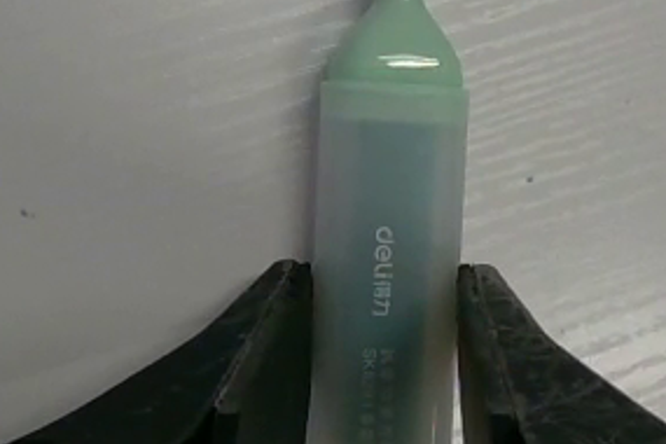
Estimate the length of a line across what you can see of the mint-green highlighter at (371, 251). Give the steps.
Physical size: about 2.4 cm
Edge pixels: (313, 249), (460, 256)
Size in pixels = sqrt((460 - 313)^2 + (256 - 249)^2) = 147 px
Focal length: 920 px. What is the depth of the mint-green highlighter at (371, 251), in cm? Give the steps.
Distance from the camera = focal length * physical size / size in pixels = 920 * 2.4 / 147 = 15.0 cm
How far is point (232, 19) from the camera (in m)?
0.15
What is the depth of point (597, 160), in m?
0.17
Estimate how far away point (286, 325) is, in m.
0.12
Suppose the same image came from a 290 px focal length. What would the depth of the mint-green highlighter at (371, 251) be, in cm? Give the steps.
Distance from the camera = focal length * physical size / size in pixels = 290 * 2.4 / 147 = 4.7 cm
